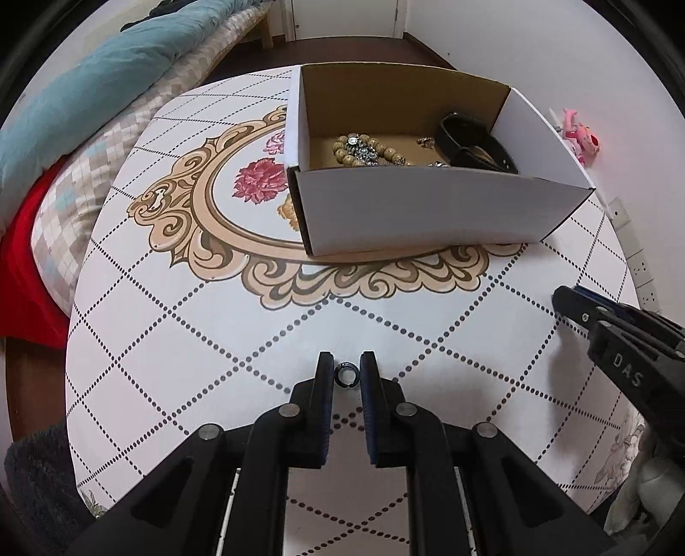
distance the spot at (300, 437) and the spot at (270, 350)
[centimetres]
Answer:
7 centimetres
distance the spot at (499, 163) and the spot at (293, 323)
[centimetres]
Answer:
21 centimetres
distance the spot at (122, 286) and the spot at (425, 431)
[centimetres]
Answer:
21 centimetres
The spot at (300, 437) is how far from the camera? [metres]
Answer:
0.07 metres
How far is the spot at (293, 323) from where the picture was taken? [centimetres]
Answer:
14 centimetres
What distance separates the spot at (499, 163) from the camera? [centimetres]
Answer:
18 centimetres
